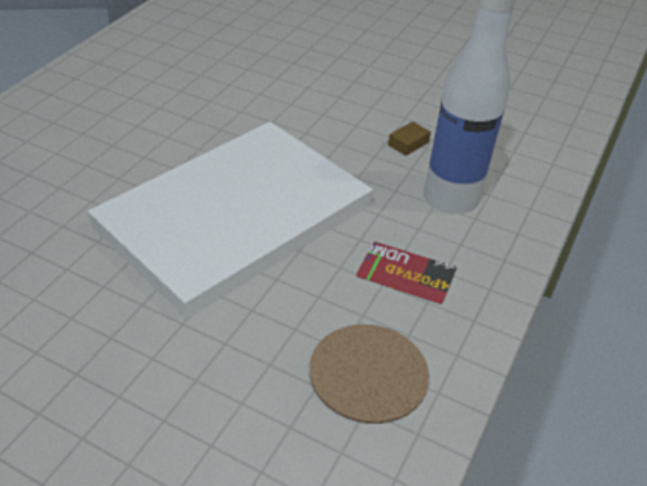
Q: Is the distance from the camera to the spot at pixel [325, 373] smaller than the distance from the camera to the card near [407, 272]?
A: yes
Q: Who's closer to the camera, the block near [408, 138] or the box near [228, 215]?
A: the box
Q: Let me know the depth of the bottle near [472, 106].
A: 67.4 centimetres
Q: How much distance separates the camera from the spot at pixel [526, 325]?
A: 65.6 centimetres
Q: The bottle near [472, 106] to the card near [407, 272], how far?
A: 16.5 centimetres
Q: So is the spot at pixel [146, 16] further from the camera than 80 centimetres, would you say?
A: yes
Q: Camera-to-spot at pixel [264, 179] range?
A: 75.4 centimetres
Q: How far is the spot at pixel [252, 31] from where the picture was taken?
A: 103.1 centimetres
